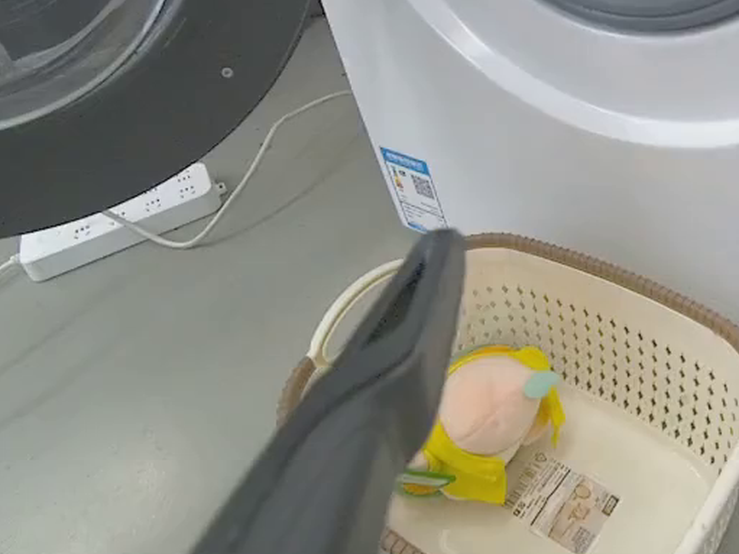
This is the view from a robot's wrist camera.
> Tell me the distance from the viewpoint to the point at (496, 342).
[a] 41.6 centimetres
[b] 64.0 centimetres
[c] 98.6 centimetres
[b] 64.0 centimetres
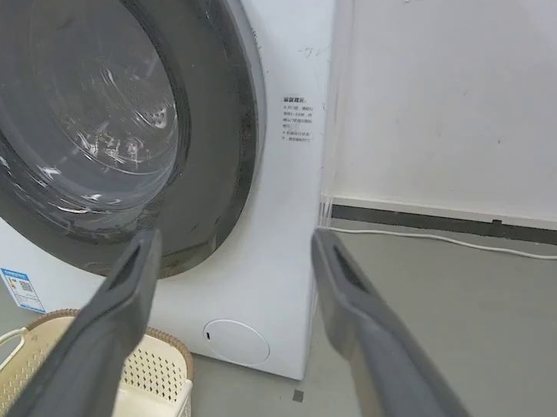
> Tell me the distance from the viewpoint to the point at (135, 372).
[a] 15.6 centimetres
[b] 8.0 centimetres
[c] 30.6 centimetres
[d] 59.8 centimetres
[d] 59.8 centimetres
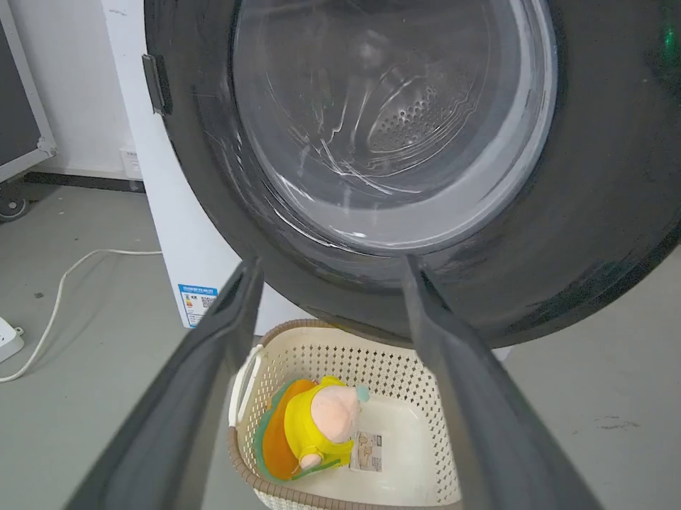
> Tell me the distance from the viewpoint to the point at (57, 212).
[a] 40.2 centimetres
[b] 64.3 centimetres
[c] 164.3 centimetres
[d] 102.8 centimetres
[d] 102.8 centimetres
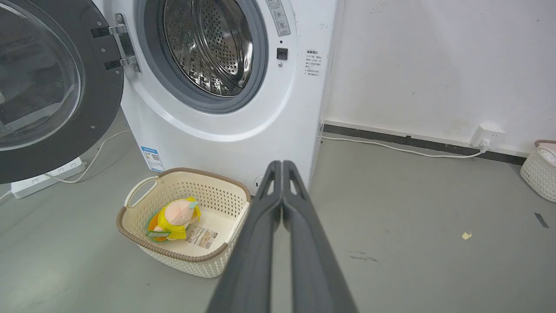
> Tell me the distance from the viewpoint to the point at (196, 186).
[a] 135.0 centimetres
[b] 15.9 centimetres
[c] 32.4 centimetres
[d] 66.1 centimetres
[d] 66.1 centimetres
